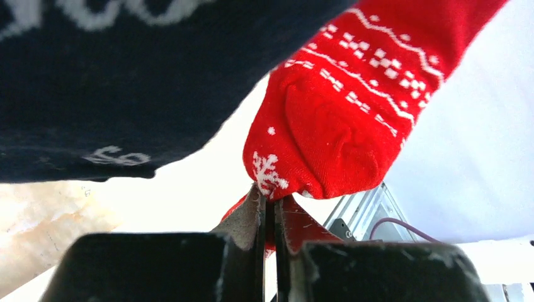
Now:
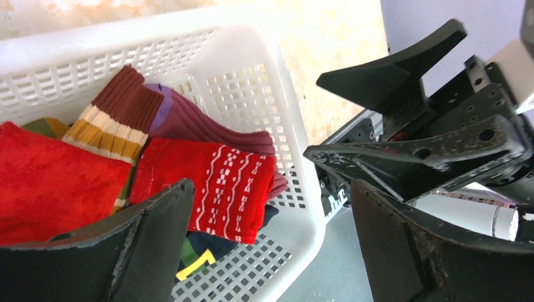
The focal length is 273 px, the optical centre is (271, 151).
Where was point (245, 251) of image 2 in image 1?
out of view
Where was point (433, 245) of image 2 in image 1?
on the gripper
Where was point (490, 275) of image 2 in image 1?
on the gripper
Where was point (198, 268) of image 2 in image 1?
out of view
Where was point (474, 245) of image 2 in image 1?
on the gripper
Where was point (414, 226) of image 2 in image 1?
on the gripper
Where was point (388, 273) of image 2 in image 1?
on the gripper
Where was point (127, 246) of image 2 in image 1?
on the gripper
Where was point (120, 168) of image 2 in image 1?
out of view
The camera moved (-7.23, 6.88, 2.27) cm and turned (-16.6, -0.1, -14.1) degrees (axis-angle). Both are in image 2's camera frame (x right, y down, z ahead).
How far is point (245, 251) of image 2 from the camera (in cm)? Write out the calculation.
Match in image 1: out of view, so can't triangulate
Depth by eye ≈ 30.9 cm
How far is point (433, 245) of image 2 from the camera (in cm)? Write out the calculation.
Match in image 1: it moves with the camera, so can't triangulate
Depth by eye ≈ 7.2 cm
